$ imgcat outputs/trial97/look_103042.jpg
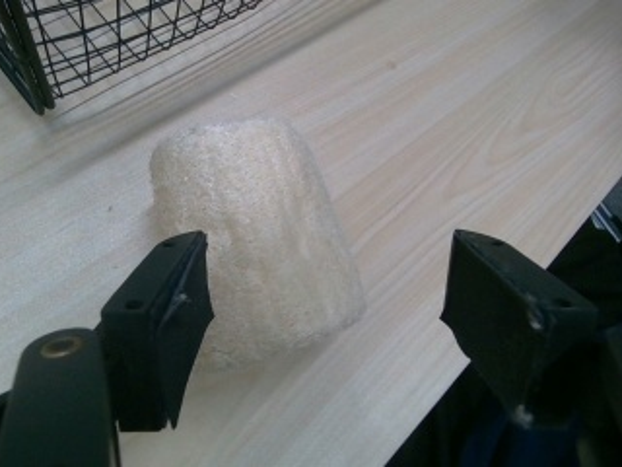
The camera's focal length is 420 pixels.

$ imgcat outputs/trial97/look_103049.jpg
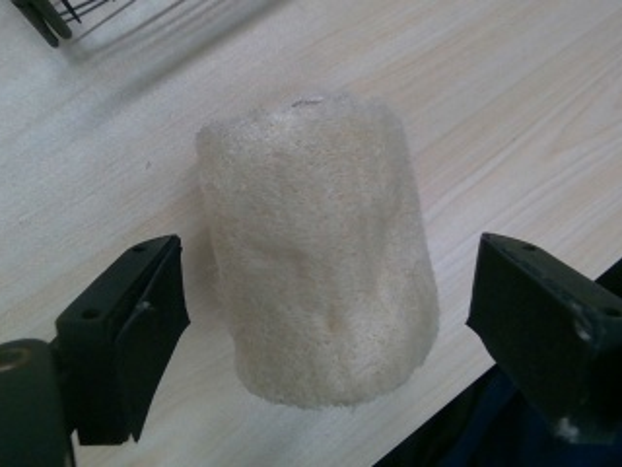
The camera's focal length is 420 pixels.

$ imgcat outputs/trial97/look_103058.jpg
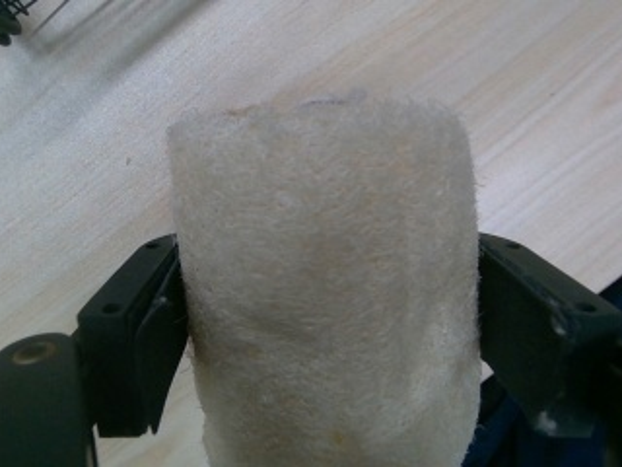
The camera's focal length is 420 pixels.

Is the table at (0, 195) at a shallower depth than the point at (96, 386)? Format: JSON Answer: {"result": false}
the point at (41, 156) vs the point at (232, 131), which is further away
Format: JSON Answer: {"result": "point at (41, 156)"}
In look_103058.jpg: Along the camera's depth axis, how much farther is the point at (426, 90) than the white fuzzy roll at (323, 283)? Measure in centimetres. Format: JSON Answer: {"result_cm": 7.8}
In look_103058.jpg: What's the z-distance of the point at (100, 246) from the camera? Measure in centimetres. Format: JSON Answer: {"result_cm": 13.6}
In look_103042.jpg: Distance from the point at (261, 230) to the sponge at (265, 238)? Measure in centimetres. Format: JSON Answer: {"result_cm": 0.3}
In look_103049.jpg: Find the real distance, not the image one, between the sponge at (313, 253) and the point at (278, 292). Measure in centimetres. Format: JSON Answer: {"result_cm": 1.4}
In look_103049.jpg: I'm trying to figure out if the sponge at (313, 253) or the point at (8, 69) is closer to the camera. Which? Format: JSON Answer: {"result": "sponge at (313, 253)"}
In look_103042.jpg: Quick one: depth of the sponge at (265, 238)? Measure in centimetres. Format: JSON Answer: {"result_cm": 12.7}
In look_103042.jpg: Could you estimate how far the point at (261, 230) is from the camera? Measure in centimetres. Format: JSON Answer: {"result_cm": 12.7}
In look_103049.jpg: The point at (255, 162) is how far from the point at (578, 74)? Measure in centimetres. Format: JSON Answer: {"result_cm": 17.1}
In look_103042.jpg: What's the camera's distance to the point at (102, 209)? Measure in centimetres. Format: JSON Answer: {"result_cm": 16.5}
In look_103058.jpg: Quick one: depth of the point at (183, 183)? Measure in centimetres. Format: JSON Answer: {"result_cm": 7.4}
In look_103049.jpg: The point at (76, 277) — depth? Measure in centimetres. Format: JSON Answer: {"result_cm": 13.8}
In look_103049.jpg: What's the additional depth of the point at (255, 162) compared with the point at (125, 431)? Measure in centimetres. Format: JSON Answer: {"result_cm": 3.3}
